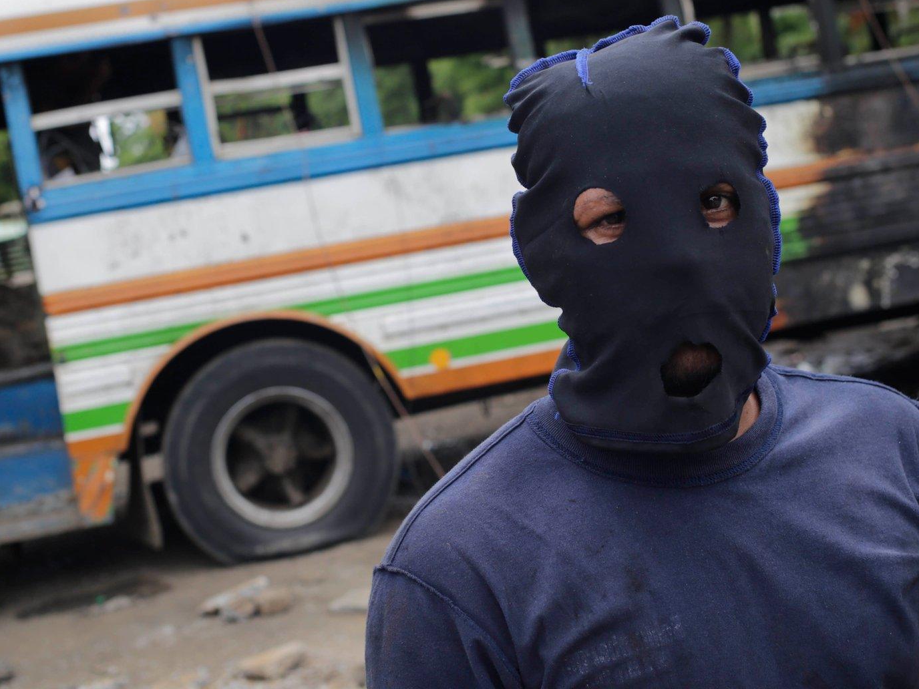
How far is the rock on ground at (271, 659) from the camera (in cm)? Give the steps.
Opposite edges: (238, 675), (306, 650)
Real size ≈ 25.7 cm
Size in the image = √((306 - 238)² + (675 - 650)²) = 72 px
Focal length ≈ 1040 px
Depth = focal length × real size / size in the image = 1040 × 25.7 / 72 = 371.2 cm
